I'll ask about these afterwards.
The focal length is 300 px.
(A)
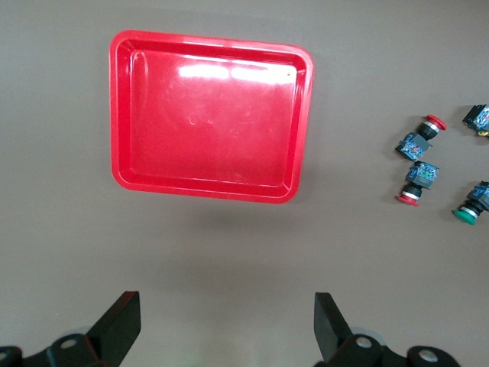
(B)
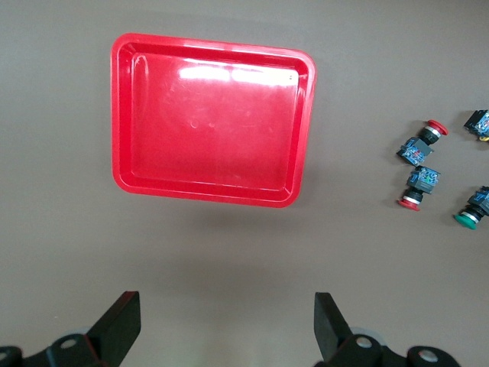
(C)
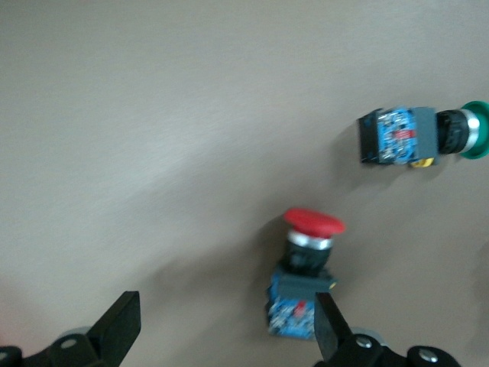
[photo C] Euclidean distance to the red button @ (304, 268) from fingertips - 5cm
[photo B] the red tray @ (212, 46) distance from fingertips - 42cm
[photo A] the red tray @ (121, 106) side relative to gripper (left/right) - left
